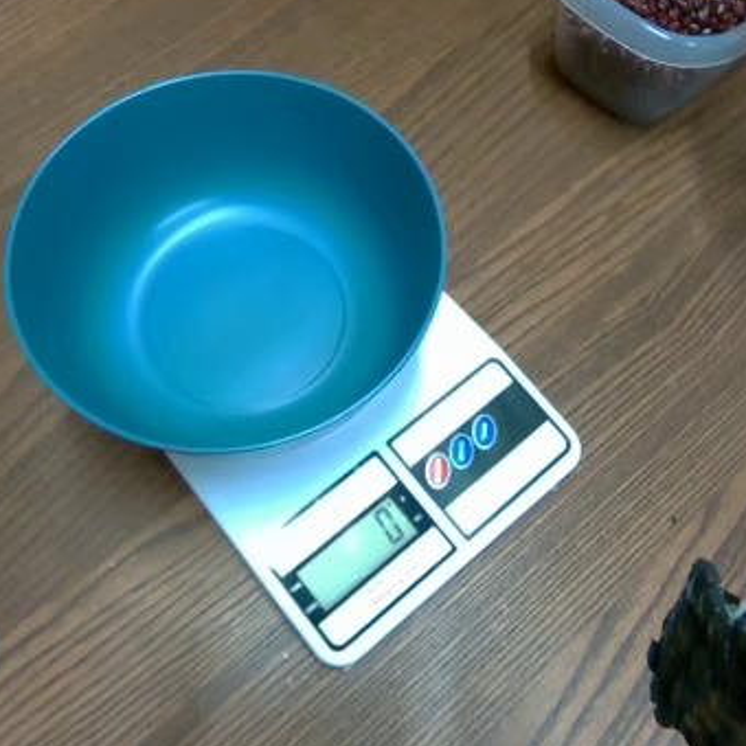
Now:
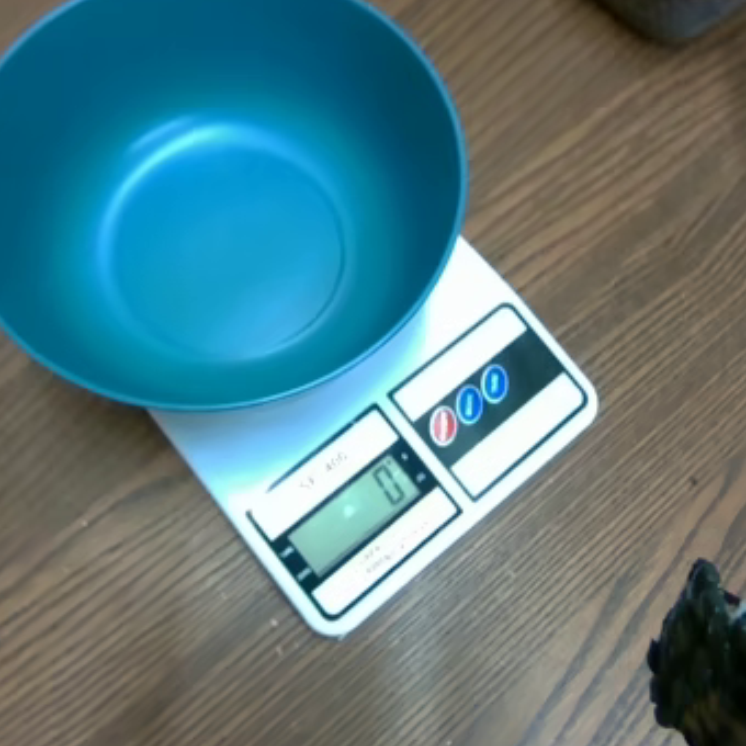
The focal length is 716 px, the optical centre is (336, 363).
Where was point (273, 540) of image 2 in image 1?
[283, 577]
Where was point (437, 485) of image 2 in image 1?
[433, 525]
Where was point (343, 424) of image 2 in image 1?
[346, 469]
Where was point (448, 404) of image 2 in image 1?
[442, 451]
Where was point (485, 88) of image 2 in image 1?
[474, 167]
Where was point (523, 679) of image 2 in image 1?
[517, 707]
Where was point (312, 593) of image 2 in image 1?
[319, 626]
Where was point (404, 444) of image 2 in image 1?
[402, 487]
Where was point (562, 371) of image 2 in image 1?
[547, 420]
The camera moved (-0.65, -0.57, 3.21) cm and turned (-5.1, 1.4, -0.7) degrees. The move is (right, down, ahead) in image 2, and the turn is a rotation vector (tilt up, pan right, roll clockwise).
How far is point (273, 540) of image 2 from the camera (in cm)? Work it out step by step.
In image 1: (283, 577)
Lens distortion: small
Without the rotation = (283, 577) rotated by (5.1, -1.4, 0.7) degrees = (265, 509)
Disparity in y = 509 - 540 = -31 px
Pixels from centre = 509 - 363 = 146 px
Depth = (focal length * move down - pixels from centre * move ahead) / disparity = (716 * (-0.57) - 146 * 3.21) / (-31) = (-408.12 - 468.66) / (-31) = -876.78 / (-31) = 28.3 cm
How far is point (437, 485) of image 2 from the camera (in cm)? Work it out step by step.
In image 1: (433, 525)
Lens distortion: small
Without the rotation = (433, 525) rotated by (5.1, -1.4, 0.7) degrees = (412, 460)
Disparity in x = 412 - 437 = -25 px
Pixels from centre = 412 - 336 = 76 px
Depth = (focal length * move right - pixels from centre * move ahead) / disparity = (716 * (-0.65) - 76 * 3.21) / (-25) = (-465.4 - 243.96) / (-25) = -709.36 / (-25) = 28.4 cm
